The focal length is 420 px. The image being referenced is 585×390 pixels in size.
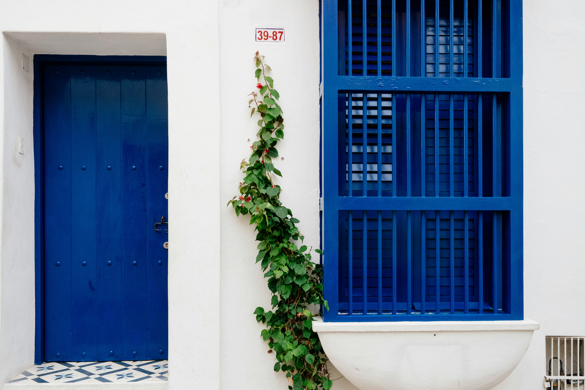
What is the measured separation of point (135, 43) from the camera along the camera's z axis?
9.12 feet

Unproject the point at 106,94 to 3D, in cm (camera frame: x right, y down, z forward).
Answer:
(-135, -73, 303)

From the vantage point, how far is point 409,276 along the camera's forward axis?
2538 mm

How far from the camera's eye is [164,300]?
3007mm

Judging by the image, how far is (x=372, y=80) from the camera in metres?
2.48

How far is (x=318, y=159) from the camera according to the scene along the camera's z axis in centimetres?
275

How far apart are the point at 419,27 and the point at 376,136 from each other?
0.80 meters

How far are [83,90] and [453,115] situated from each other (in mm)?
2574

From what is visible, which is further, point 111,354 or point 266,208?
point 111,354

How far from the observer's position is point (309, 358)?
2471 millimetres

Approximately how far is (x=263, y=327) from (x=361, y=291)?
2.22ft

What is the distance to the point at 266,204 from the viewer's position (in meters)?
2.52

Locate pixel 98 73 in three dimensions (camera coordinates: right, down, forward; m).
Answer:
(-1.42, -0.88, 3.04)

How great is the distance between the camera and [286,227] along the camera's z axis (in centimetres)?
260

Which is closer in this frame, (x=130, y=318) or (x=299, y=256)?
(x=299, y=256)

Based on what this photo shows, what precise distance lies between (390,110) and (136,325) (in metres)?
2.32

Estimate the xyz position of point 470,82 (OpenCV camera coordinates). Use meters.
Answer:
(1.07, -0.67, 2.52)

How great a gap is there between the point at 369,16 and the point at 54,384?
307 centimetres

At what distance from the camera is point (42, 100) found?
3.00 m

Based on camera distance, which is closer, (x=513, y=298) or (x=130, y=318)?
(x=513, y=298)

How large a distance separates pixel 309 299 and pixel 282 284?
211 mm
